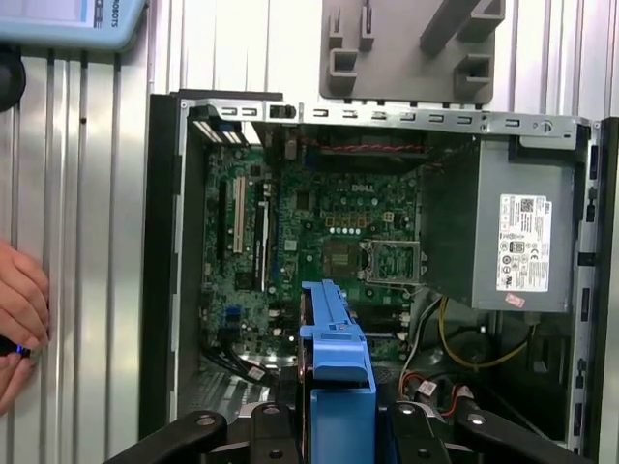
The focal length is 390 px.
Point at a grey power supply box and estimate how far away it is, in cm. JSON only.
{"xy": [497, 244], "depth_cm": 30.7}
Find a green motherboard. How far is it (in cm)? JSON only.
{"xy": [288, 222], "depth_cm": 44.6}
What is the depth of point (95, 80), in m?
0.460
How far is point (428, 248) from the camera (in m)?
0.418
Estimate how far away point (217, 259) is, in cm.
44.4
